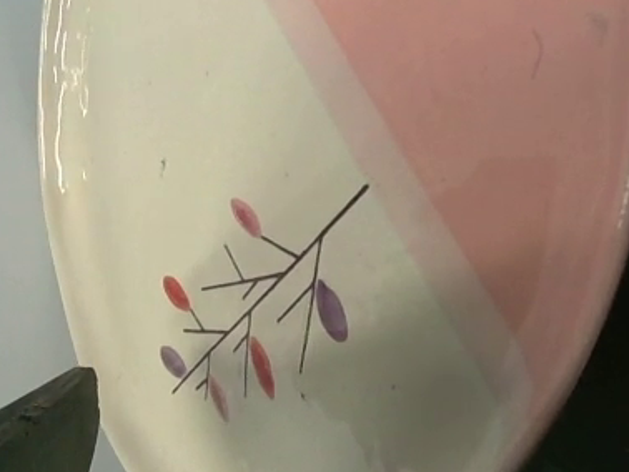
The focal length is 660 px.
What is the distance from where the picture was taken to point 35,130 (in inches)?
9.24

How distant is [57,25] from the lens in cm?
20.8

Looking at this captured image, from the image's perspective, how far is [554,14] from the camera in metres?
0.09

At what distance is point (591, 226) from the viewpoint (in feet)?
0.28

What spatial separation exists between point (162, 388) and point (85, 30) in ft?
0.36

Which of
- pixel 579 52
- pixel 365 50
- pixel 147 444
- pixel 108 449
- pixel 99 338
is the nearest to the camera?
pixel 579 52

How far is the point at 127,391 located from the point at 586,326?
15.0 centimetres

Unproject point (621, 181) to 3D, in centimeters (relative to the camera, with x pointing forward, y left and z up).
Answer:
(8.2, -3.7, 0.6)

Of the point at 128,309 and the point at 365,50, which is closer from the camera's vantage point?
the point at 365,50

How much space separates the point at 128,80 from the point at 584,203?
0.14 meters

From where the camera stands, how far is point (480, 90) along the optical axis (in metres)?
0.10

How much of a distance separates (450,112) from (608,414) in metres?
0.06

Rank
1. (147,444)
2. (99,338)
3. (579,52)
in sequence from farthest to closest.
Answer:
(99,338)
(147,444)
(579,52)

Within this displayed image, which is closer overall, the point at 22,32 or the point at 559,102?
the point at 559,102

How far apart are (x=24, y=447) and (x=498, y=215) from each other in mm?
83

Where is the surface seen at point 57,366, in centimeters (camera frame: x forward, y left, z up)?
(22.4, 9.2, -4.6)

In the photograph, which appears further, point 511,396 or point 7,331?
point 7,331

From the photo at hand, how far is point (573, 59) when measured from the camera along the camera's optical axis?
88 mm

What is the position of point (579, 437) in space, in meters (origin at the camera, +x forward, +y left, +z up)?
(0.099, -0.041, -0.031)

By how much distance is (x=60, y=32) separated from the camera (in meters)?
0.21

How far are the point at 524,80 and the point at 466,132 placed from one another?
0.01m

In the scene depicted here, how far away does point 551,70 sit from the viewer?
9.1 cm

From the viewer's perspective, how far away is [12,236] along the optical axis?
0.22 m
